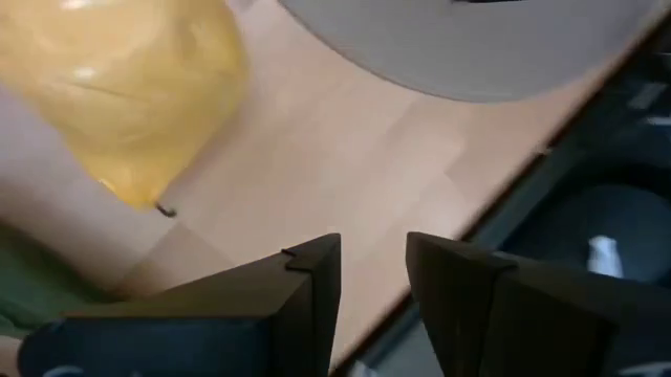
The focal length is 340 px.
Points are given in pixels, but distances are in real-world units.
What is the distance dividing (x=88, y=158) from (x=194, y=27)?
0.252 feet

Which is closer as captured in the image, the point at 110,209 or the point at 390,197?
the point at 110,209

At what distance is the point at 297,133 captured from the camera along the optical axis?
0.621 ft

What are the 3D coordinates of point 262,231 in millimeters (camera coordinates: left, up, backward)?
(43, -23, -194)

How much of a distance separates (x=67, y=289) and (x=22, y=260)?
0.023 m

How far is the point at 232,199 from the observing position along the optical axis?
0.184m

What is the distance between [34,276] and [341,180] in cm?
16.1

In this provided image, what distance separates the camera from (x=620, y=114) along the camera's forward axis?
260 millimetres

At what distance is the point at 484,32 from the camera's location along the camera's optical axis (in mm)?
210

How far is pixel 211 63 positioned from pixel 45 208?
10.1cm

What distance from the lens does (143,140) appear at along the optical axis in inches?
6.22

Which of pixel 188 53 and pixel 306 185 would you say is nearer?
pixel 188 53

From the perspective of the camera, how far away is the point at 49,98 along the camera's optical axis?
0.137 m

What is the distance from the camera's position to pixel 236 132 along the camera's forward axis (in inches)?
6.97

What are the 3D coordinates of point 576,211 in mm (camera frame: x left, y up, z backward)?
(-191, -16, -271)

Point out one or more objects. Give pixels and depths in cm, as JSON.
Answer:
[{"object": "yellow pear", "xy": [137, 94], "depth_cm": 14.5}]

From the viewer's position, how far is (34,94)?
0.443 feet

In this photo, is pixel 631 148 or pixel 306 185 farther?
pixel 631 148
